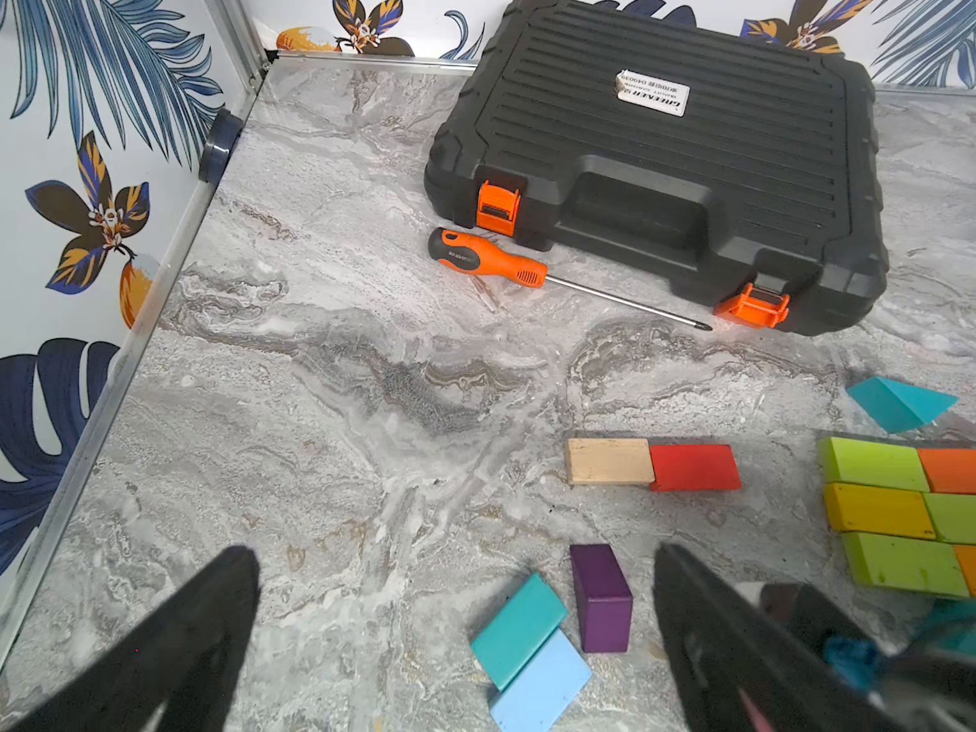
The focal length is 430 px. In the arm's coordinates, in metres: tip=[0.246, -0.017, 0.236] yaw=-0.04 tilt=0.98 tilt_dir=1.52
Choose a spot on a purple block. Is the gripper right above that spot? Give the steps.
Purple block: pixel (603, 595)
Where the gripper would land: (452, 579)
Gap right in the image ≈ 0.094 m
Gap up in the image ≈ -0.009 m
Image right, in the arm's axes = (cos(yaw), sin(yaw)) = (cos(-0.04), sin(-0.04)) = (0.999, -0.040)
Image up, in the arm's axes = (-sin(yaw), cos(yaw)) = (0.040, 0.999)
Move = gap right × image right + gap up × image up = 0.094 × (0.999, -0.040) + (-0.009) × (0.040, 0.999) = (0.094, -0.013) m
New position = tip + move = (0.246, -0.017) + (0.094, -0.013) = (0.340, -0.030) m
Distance to move = √(0.094² + (-0.013)²) = 0.095 m
Lined up (within 0.02 m)? 0.095 ≥ 0.02, so no
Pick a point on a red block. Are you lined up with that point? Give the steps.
Red block: pixel (689, 467)
Where the gripper would land: (452, 579)
Gap right in the image ≈ 0.172 m
Gap up in the image ≈ 0.066 m
Image right, in the arm's axes = (cos(yaw), sin(yaw)) = (cos(-0.04), sin(-0.04)) = (0.999, -0.040)
Image up, in the arm's axes = (-sin(yaw), cos(yaw)) = (0.040, 0.999)
Move = gap right × image right + gap up × image up = 0.172 × (0.999, -0.040) + 0.066 × (0.040, 0.999) = (0.174, 0.059) m
New position = tip + move = (0.246, -0.017) + (0.174, 0.059) = (0.420, 0.042) m
Distance to move = √(0.174² + 0.059²) = 0.184 m
Lined up (within 0.02 m)? 0.184 ≥ 0.02, so no
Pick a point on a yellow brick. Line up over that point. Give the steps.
Yellow brick: pixel (863, 510)
Where the gripper would land: (452, 579)
Gap right in the image ≈ 0.287 m
Gap up in the image ≈ 0.038 m
Image right, in the arm's axes = (cos(yaw), sin(yaw)) = (cos(-0.04), sin(-0.04)) = (0.999, -0.040)
Image up, in the arm's axes = (-sin(yaw), cos(yaw)) = (0.040, 0.999)
Move = gap right × image right + gap up × image up = 0.287 × (0.999, -0.040) + 0.038 × (0.040, 0.999) = (0.288, 0.026) m
New position = tip + move = (0.246, -0.017) + (0.288, 0.026) = (0.534, 0.009) m
Distance to move = √(0.288² + 0.026²) = 0.289 m
Lined up before moving (within 0.02 m)? 0.289 ≥ 0.02, so no
